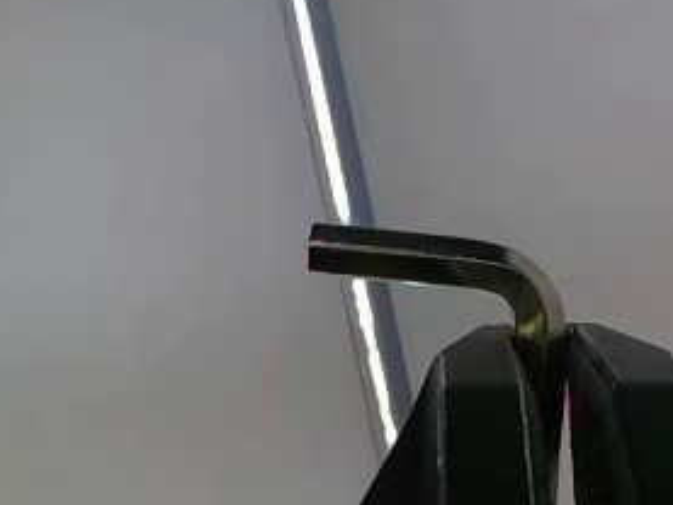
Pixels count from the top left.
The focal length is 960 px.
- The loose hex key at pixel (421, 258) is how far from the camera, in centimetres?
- 10.3 cm.
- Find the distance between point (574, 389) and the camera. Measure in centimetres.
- 8.9 cm.
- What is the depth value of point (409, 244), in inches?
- 4.1 in.
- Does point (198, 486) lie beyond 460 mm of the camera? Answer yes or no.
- Yes.
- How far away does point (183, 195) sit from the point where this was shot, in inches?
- 35.3 in.
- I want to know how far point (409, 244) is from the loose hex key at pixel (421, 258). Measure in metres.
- 0.002 m.
